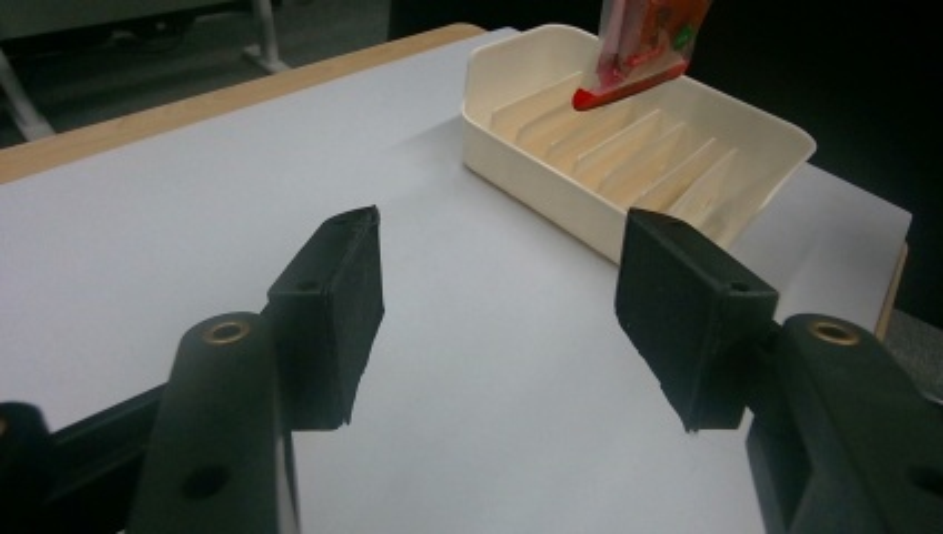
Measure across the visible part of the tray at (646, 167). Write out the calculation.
True span ≈ 24.3 cm
Opposite edges: (466, 87), (754, 215)
Apparent span = √((754 - 466)² + (215 - 87)²) = 315 px
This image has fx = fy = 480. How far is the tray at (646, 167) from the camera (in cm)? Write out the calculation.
Distance from the camera = focal length · true span / apparent span = 480 · 24.3 / 315 = 37.0 cm
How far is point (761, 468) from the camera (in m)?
0.073
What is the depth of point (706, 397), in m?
0.083
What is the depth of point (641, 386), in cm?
28.8
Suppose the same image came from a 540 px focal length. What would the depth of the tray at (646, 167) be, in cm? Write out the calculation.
Distance from the camera = focal length · true span / apparent span = 540 · 24.3 / 315 = 41.7 cm
